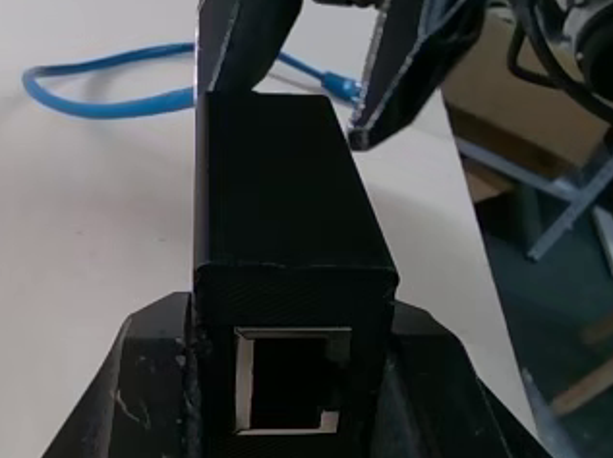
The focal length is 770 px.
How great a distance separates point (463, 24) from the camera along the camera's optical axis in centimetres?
13.4

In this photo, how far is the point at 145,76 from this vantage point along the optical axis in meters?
0.360

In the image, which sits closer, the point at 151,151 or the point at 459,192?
the point at 151,151

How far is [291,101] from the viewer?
113 mm

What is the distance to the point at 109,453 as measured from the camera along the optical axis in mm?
63

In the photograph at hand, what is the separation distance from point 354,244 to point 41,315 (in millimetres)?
179

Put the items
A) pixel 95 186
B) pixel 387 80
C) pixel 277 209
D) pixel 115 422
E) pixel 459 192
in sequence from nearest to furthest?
pixel 115 422
pixel 277 209
pixel 387 80
pixel 95 186
pixel 459 192

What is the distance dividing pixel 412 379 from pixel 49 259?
0.203 metres

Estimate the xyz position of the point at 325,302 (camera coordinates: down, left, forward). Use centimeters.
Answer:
(0.7, -0.2, 7.8)

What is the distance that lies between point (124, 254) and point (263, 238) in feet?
0.653

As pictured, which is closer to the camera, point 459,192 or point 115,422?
point 115,422

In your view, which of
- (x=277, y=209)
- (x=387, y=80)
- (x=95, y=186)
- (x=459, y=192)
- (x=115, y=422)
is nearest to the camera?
(x=115, y=422)

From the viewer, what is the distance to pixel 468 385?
0.075 metres

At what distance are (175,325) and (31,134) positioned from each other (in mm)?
240

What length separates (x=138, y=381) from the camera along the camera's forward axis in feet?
0.230

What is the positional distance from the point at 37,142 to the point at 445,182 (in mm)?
220

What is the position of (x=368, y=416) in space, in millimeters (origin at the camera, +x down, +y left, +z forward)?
(20, -6, 82)

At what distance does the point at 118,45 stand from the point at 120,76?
0.027m

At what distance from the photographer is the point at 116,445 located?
6.3 centimetres

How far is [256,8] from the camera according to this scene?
15.1cm

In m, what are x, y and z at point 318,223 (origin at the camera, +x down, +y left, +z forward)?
(-0.001, -0.001, 0.085)

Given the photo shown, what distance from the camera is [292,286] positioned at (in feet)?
0.255
